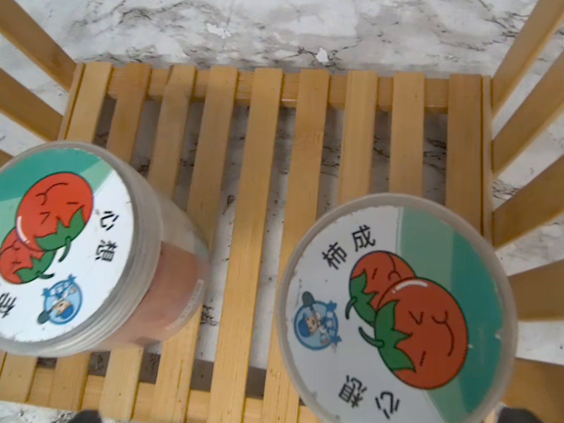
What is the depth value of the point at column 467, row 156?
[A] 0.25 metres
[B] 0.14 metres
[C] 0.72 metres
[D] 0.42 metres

A

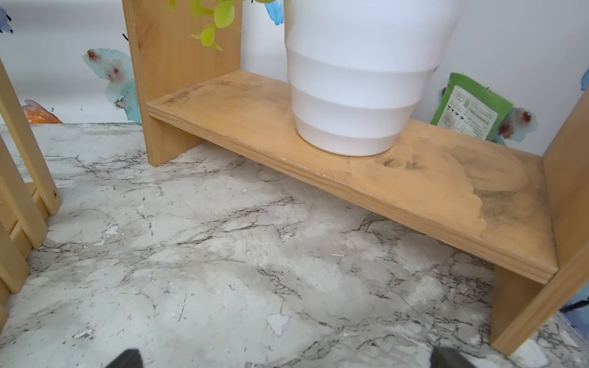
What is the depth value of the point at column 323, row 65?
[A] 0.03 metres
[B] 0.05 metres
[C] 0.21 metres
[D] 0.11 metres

C

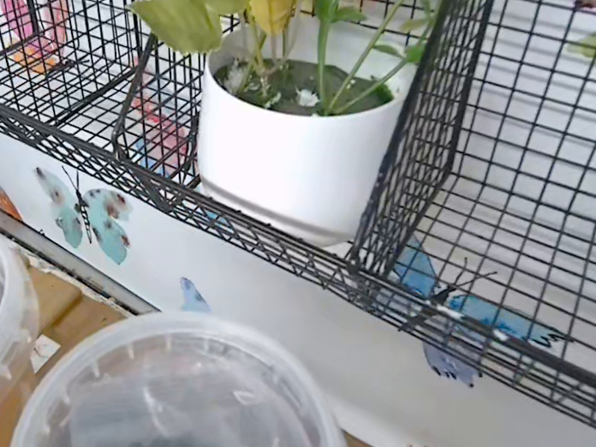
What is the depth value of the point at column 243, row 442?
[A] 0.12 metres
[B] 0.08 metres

A

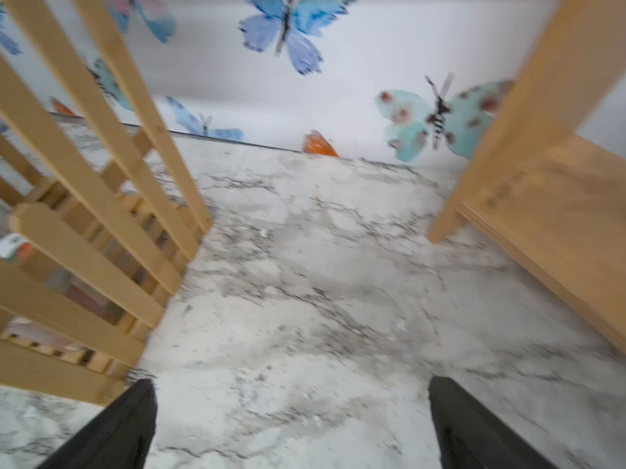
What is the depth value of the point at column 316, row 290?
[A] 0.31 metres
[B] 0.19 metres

A

